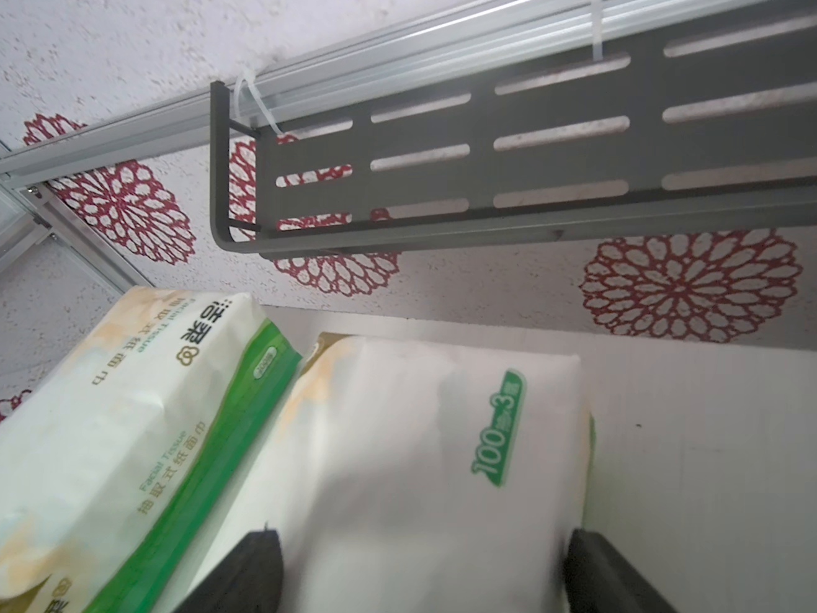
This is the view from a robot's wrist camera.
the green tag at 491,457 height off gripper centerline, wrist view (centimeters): up: 1.7
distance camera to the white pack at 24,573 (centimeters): 12.5
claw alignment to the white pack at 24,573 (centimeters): left: 12.1; down: 3.2
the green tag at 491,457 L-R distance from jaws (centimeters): right: 1.6
